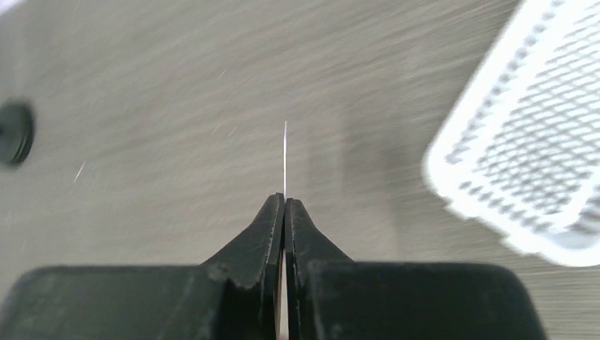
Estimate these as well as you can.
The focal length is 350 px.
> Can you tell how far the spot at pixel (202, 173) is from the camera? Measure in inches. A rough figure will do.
14 inches
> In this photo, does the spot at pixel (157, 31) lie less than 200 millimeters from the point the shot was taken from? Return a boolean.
false
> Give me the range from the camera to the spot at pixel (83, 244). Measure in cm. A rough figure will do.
44 centimeters
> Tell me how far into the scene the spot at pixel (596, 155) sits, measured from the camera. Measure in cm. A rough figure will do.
22 centimeters
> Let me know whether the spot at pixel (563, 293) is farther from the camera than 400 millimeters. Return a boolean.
false
